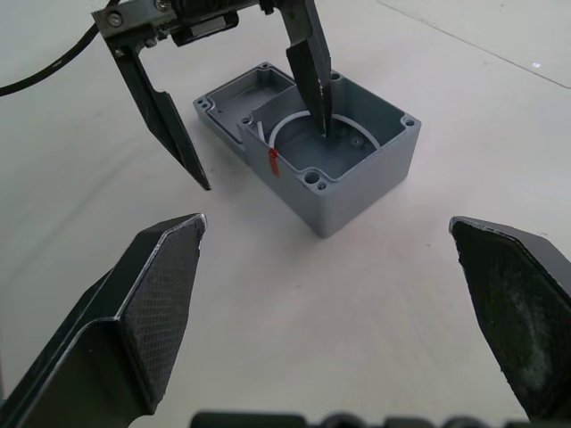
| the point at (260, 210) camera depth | 8.9 inches. |
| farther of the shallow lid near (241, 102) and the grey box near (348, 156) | The shallow lid. |
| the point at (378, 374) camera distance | 6.3 inches. |
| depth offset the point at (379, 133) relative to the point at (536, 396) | 6.0 inches. |
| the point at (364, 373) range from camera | 6.4 inches. |
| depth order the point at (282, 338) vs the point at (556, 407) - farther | The point at (282, 338). |
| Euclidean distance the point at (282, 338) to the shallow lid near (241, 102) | 7.5 inches. |
